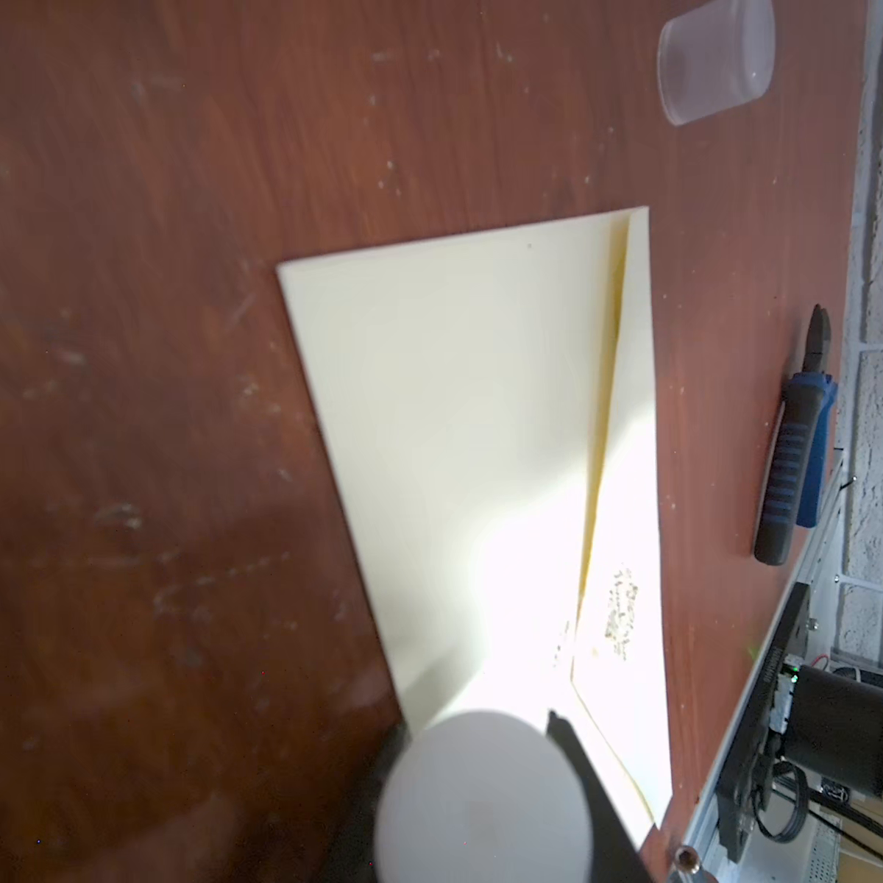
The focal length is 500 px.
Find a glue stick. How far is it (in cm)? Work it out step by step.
Pixel: (483, 803)
Endpoints: (380, 796), (585, 796)
Apparent size = 585 - 380 = 205 px
Physical size ≈ 2.3 cm
Distance = focal length * physical size / apparent size = 500 * 2.3 / 205 = 5.6 cm
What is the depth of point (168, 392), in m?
0.062
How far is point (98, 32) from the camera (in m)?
0.053
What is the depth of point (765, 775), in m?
0.328
